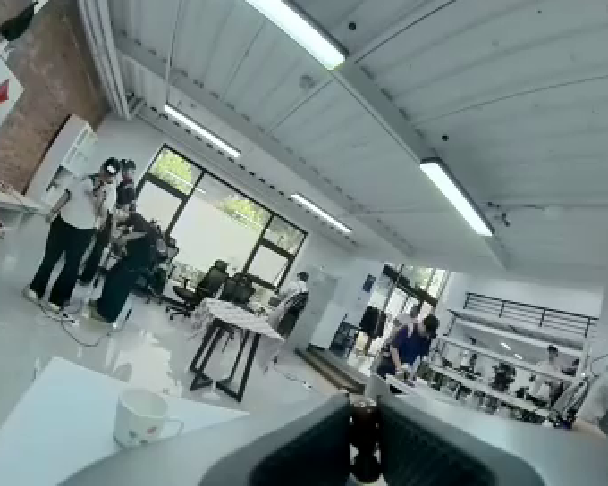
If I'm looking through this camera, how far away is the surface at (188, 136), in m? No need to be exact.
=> 4.93 meters
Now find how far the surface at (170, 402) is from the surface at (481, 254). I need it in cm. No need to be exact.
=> 440 centimeters
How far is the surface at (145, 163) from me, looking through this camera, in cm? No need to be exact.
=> 475 centimeters
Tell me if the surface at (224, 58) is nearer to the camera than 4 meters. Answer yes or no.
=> Yes
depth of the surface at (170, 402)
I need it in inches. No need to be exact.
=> 25 inches
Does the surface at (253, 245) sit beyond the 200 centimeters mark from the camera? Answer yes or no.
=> Yes
